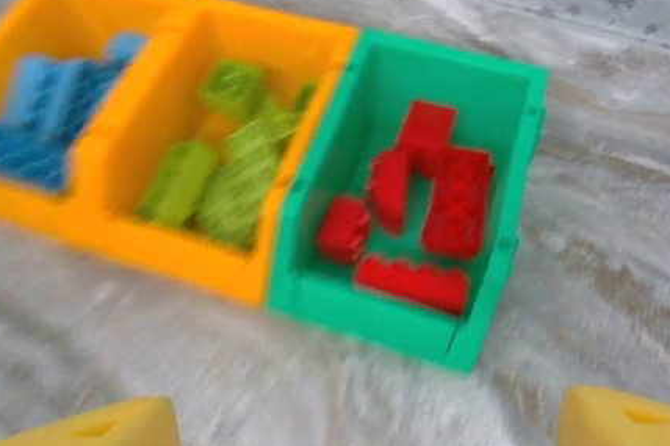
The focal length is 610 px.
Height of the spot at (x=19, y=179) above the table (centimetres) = 4.3
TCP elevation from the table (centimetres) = 26.3
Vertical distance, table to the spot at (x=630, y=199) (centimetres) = 0.0
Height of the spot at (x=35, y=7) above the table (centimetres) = 7.2
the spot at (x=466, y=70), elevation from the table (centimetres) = 7.4
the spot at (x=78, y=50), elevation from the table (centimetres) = 2.0
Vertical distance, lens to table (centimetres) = 36.1
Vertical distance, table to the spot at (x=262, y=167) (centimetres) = 2.9
